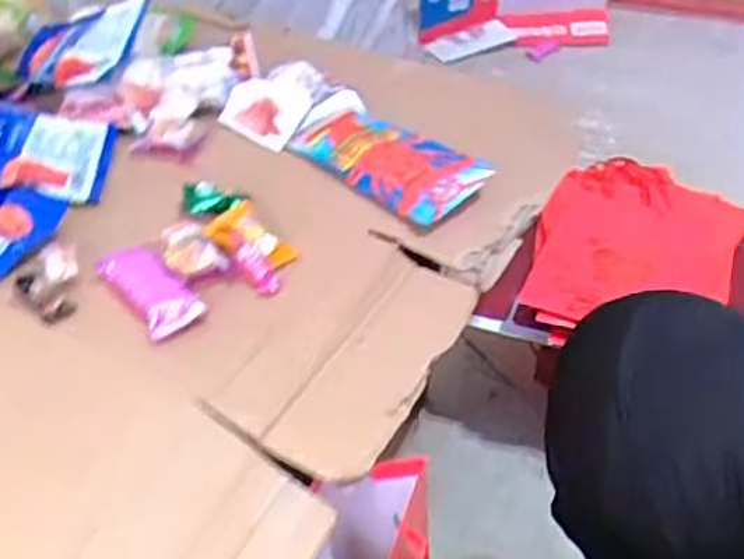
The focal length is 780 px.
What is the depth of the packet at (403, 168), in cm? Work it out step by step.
Edge pixels: (298, 132), (467, 200)
Physical size ≈ 16.6 cm
Size in pixels = √((467 - 298)² + (200 - 132)²) = 182 px
Distance = focal length · physical size / size in pixels = 780 · 16.6 / 182 = 71.1 cm
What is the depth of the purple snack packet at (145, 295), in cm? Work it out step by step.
Edge pixels: (118, 250), (182, 329)
Physical size ≈ 7.4 cm
Size in pixels = √((182 - 118)² + (329 - 250)²) = 102 px
Distance = focal length · physical size / size in pixels = 780 · 7.4 / 102 = 56.6 cm
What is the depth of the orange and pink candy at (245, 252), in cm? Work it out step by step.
Edge pixels: (214, 217), (280, 287)
Physical size ≈ 7.6 cm
Size in pixels = √((280 - 214)² + (287 - 217)²) = 96 px
Distance = focal length · physical size / size in pixels = 780 · 7.6 / 96 = 61.8 cm
